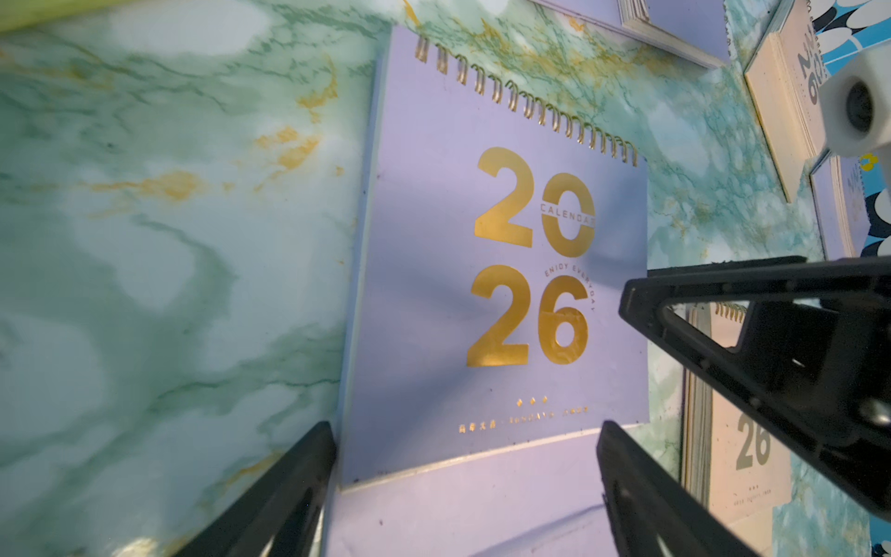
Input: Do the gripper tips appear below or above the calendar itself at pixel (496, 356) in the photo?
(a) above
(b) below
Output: b
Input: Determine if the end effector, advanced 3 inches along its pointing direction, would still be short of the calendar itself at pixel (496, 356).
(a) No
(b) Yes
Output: a
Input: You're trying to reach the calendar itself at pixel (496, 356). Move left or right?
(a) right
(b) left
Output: a
